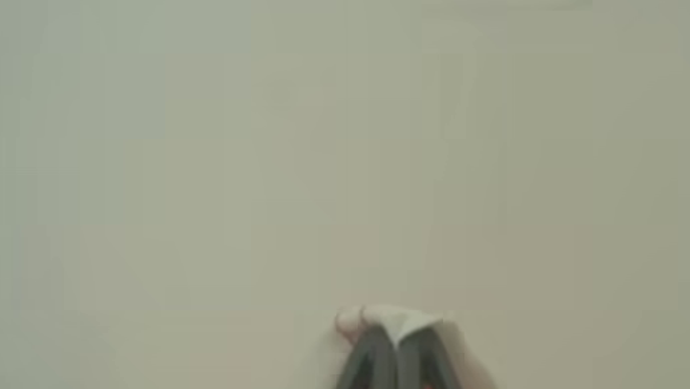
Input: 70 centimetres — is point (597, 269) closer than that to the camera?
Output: yes
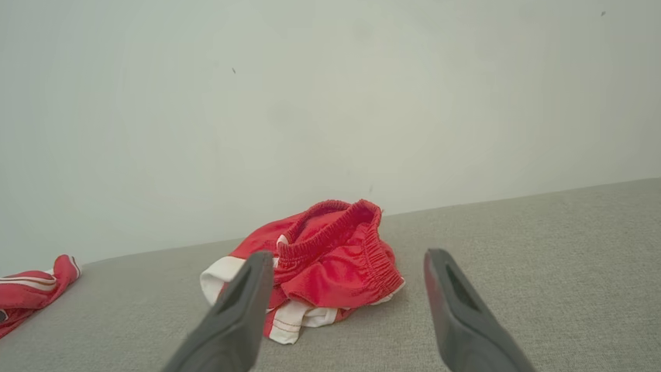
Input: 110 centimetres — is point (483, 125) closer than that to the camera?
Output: yes
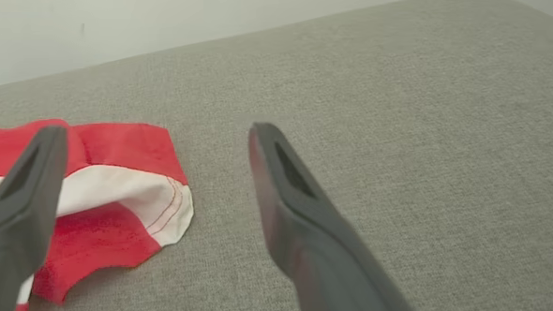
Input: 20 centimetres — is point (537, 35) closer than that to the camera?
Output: no
